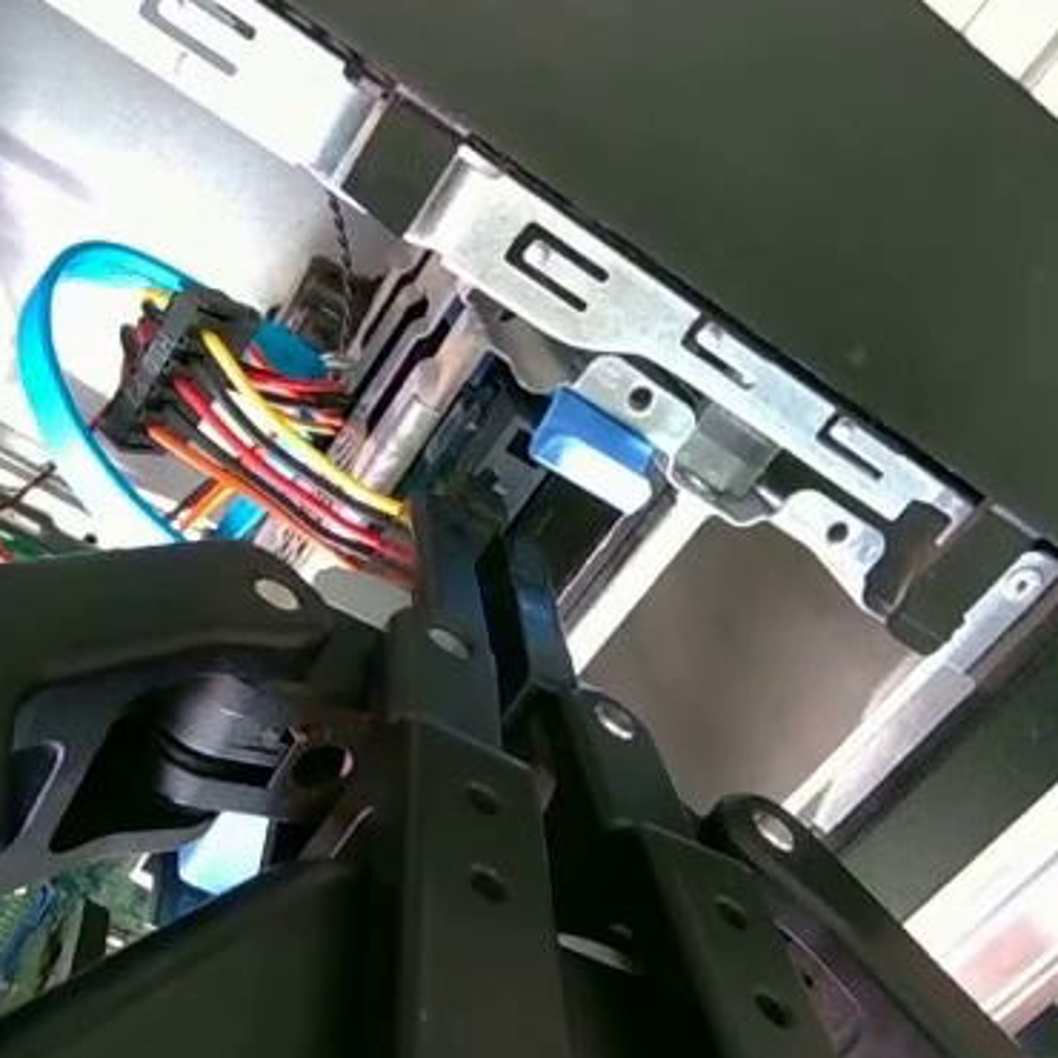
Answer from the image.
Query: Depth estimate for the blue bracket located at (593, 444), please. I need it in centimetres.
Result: 15.0
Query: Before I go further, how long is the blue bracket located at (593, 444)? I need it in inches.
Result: 0.7
